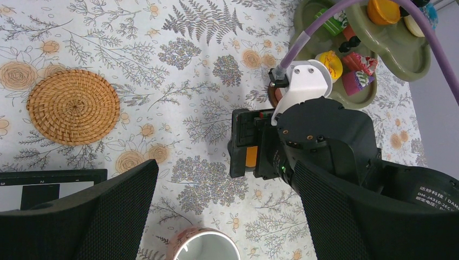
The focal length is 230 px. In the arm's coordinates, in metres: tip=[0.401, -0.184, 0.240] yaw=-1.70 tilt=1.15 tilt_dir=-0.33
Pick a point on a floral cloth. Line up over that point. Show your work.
Floral cloth: pixel (184, 53)
Going straight down, the gripper lands at: (168, 176)
Gap right in the image ≈ 0.013 m
Gap up in the image ≈ 0.206 m
Image right, in the arm's axes = (cos(yaw), sin(yaw)) = (cos(-1.70), sin(-1.70)) = (-0.129, -0.992)
Image up, in the arm's axes = (-sin(yaw), cos(yaw)) = (0.992, -0.129)
Move = gap right × image right + gap up × image up = 0.013 × (-0.129, -0.992) + 0.206 × (0.992, -0.129) = (0.203, -0.039) m
New position = tip + move = (0.401, -0.184) + (0.203, -0.039) = (0.604, -0.223) m
Length of the move = √(0.203² + (-0.039)²) = 0.207 m
Already lined up (within 0.02 m)? 0.207 ≥ 0.02, so no
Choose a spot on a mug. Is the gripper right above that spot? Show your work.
Mug: pixel (200, 243)
Going straight down, the gripper lands at: (168, 176)
Gap right in the image ≈ 0.051 m
Gap up in the image ≈ -0.099 m
Image right, in the arm's axes = (cos(yaw), sin(yaw)) = (cos(-1.70), sin(-1.70)) = (-0.129, -0.992)
Image up, in the arm's axes = (-sin(yaw), cos(yaw)) = (0.992, -0.129)
Move = gap right × image right + gap up × image up = 0.051 × (-0.129, -0.992) + (-0.099) × (0.992, -0.129) = (-0.105, -0.038) m
New position = tip + move = (0.401, -0.184) + (-0.105, -0.038) = (0.296, -0.222) m
Length of the move = √((-0.105)² + (-0.038)²) = 0.112 m
Lined up (within 0.02 m)? 0.112 ≥ 0.02, so no
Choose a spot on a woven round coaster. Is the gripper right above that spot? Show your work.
Woven round coaster: pixel (72, 106)
Going straight down, the gripper lands at: (168, 176)
Gap right in the image ≈ -0.137 m
Gap up in the image ≈ 0.090 m
Image right, in the arm's axes = (cos(yaw), sin(yaw)) = (cos(-1.70), sin(-1.70)) = (-0.129, -0.992)
Image up, in the arm's axes = (-sin(yaw), cos(yaw)) = (0.992, -0.129)
Move = gap right × image right + gap up × image up = -0.137 × (-0.129, -0.992) + 0.090 × (0.992, -0.129) = (0.107, 0.124) m
New position = tip + move = (0.401, -0.184) + (0.107, 0.124) = (0.508, -0.060) m
Length of the move = √(0.107² + 0.124²) = 0.164 m
Lined up (within 0.02 m)? 0.164 ≥ 0.02, so no
